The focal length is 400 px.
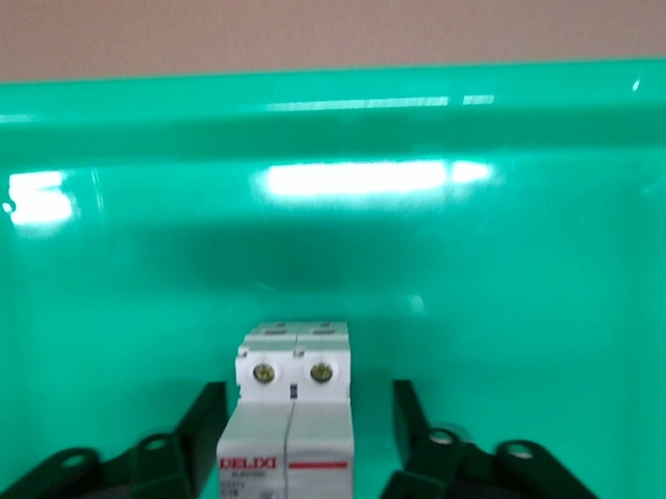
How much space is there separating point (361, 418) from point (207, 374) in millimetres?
67

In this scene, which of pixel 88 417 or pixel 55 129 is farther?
pixel 88 417

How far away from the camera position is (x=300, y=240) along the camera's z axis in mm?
162

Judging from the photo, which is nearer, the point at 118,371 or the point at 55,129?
the point at 55,129

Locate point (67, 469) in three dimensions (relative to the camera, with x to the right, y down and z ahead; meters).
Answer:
(-0.067, 0.054, 0.099)

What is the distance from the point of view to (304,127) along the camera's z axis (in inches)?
5.43

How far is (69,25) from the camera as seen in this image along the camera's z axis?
0.504ft

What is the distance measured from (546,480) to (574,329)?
0.092 m

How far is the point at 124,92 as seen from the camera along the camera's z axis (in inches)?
4.89

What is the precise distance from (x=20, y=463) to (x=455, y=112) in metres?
0.225

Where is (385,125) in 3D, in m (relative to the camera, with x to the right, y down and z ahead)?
(0.017, -0.043, 0.138)

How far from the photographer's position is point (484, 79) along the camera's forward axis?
0.124 metres

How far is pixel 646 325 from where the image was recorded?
0.166 m

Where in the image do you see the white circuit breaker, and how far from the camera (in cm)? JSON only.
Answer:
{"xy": [291, 411], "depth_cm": 12.2}

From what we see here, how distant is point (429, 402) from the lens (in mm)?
169

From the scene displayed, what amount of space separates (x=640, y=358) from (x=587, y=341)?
0.078ft

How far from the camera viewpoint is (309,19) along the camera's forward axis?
0.504 ft
